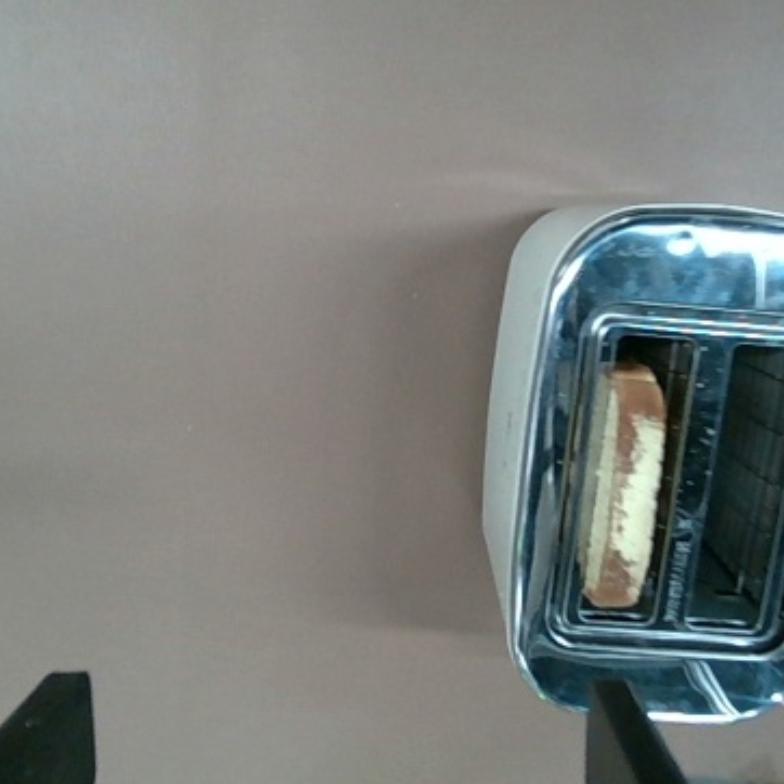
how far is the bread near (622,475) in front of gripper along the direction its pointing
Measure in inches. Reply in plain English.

In the pointing direction, the distance still to close between the jaws and the bread near (622,475) is 7.0 in.

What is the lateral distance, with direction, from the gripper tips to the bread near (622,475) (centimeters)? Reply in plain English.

Compared with the fingertips, the bread near (622,475) sits off to the side by 10.1 cm to the right.

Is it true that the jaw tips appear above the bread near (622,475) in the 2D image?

No.

